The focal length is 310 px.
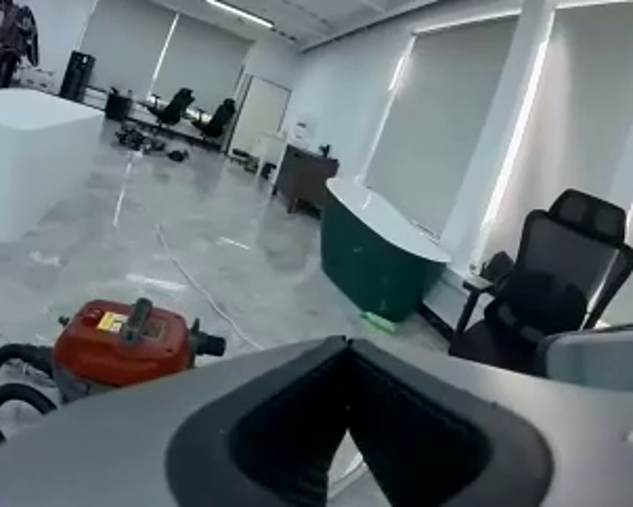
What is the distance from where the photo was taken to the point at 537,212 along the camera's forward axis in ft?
4.18

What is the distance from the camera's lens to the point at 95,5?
12.589 ft

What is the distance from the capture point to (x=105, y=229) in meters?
1.78

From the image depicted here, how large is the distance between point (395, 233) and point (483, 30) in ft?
6.77

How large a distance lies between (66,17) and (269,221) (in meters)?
5.36

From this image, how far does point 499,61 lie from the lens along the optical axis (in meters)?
2.01

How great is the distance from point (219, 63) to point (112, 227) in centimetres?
458.4

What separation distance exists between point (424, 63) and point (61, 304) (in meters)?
3.53

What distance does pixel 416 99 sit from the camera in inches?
114.19

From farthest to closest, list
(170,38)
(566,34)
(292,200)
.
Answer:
(170,38), (292,200), (566,34)

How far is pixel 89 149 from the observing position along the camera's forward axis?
2.10 metres

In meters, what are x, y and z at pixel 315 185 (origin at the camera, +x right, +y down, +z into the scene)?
(-0.020, -0.845, 3.869)

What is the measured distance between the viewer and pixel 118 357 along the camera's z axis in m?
0.58

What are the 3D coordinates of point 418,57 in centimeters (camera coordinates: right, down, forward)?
(110.8, -212.1, 289.9)

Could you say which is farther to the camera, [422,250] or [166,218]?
[166,218]

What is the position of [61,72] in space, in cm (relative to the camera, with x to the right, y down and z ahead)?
(-469.5, -298.8, 425.8)

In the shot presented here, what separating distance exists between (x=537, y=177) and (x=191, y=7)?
19.353 ft

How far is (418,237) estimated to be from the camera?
7.369 feet

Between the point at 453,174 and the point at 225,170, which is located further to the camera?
the point at 225,170

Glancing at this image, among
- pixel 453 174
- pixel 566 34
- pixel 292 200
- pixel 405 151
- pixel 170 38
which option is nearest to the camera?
pixel 566 34

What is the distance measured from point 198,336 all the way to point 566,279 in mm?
1427

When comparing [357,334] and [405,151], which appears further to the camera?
[405,151]

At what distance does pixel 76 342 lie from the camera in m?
0.57
